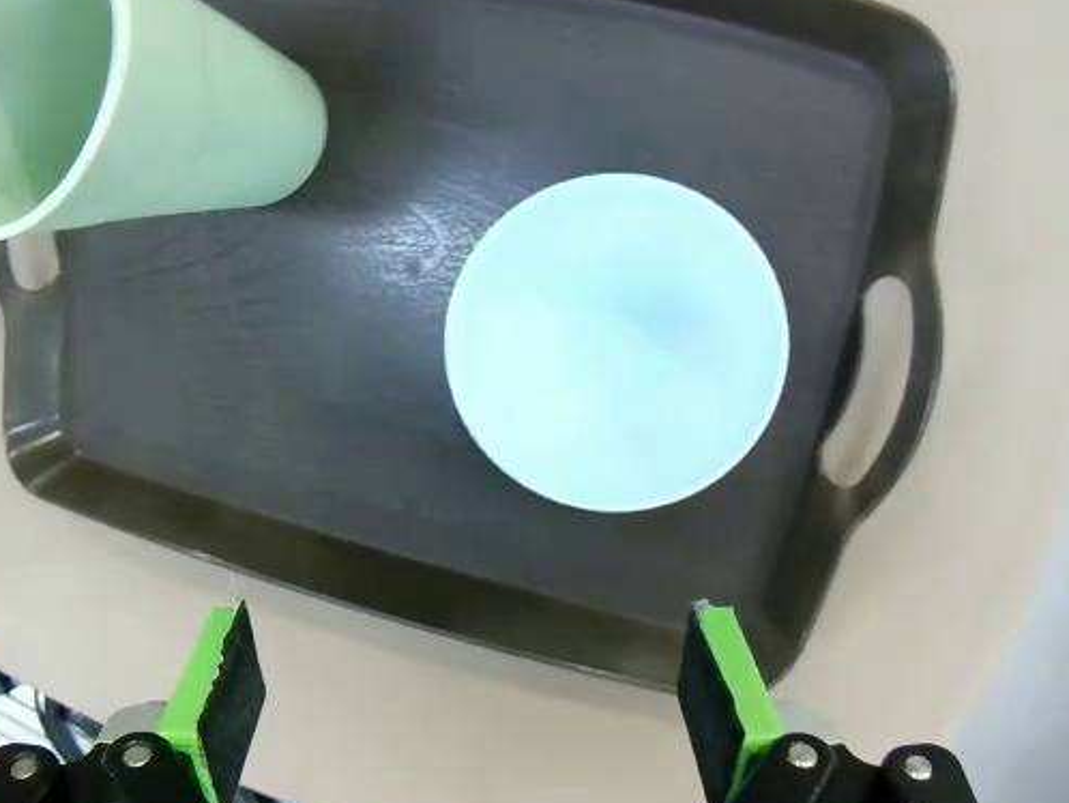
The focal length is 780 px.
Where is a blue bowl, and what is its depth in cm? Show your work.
Location: (617, 340)
Endpoints: (445, 343), (788, 343)
Apparent size = 788 - 445 = 343 px
Physical size ~ 11.4 cm
Depth = focal length * physical size / apparent size = 780 * 11.4 / 343 = 25.9 cm
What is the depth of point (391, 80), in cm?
29.7
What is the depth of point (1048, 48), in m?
0.238
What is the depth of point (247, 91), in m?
0.226
